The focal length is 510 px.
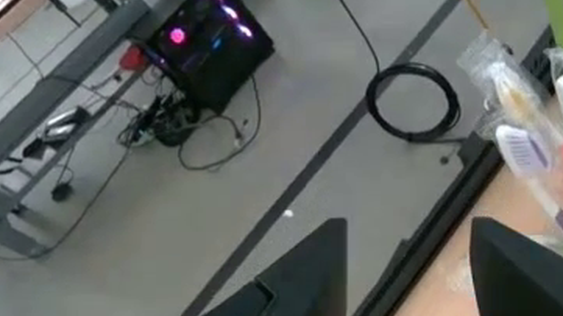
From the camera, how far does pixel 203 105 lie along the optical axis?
8.141 ft

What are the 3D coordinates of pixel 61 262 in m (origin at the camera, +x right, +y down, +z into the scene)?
(-0.977, 0.470, 2.457)

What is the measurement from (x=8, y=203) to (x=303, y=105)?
1.56 meters

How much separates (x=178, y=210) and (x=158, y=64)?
667 mm

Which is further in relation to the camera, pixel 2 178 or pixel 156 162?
pixel 2 178

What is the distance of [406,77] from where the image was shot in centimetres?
181.8

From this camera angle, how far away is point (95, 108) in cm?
265.1

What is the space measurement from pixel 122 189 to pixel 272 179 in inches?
37.01

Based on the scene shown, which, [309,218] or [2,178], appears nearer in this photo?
[309,218]

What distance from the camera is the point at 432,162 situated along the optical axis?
153.5 cm

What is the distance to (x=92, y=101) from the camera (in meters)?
2.68

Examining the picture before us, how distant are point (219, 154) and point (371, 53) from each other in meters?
0.79

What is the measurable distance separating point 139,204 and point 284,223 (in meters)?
0.88

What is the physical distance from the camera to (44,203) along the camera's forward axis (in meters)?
2.92

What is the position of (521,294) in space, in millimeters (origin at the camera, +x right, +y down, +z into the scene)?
(38, 22, 75)

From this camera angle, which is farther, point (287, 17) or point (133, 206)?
point (287, 17)

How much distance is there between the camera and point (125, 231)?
2.31 m

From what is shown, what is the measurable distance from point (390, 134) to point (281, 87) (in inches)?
28.88

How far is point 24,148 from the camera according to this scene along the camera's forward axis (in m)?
2.77

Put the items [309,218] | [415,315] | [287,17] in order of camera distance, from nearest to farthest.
1. [415,315]
2. [309,218]
3. [287,17]

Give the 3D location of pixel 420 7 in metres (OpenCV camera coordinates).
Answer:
(0.587, -0.642, 2.065)

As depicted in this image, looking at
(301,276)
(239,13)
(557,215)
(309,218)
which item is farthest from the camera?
(239,13)

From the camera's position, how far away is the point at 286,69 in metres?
2.36
